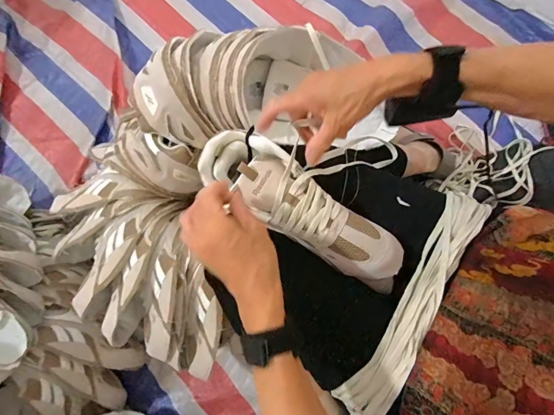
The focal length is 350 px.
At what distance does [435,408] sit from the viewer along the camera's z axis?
31.1 centimetres

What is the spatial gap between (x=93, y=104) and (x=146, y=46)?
7.86 inches

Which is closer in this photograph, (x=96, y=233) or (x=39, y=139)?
(x=96, y=233)

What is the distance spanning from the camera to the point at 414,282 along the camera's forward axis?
1.319ft

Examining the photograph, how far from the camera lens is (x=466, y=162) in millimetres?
712

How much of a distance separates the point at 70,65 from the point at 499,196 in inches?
41.45

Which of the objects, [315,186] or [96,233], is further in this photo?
[96,233]

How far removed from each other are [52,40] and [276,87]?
0.758 metres

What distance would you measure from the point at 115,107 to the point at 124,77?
9.4cm

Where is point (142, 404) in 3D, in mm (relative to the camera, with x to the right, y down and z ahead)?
(-260, 384, 699)

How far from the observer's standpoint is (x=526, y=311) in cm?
27.9

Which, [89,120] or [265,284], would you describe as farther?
[89,120]

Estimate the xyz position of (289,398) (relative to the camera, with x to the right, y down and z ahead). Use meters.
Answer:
(0.011, 0.154, 0.280)

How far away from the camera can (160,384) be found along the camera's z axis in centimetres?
70.9

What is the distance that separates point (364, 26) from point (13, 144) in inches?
35.10

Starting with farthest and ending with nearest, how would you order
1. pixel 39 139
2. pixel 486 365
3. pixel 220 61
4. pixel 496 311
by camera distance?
pixel 39 139, pixel 220 61, pixel 496 311, pixel 486 365

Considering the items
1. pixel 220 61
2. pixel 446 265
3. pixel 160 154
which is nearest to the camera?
pixel 446 265

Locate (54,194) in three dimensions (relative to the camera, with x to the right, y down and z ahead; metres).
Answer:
(-0.516, -0.030, 0.850)

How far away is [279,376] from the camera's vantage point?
28.4 centimetres

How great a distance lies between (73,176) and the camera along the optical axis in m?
0.849

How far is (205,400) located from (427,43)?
930mm

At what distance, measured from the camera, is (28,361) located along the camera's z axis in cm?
62.1

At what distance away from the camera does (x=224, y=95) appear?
46.0 centimetres
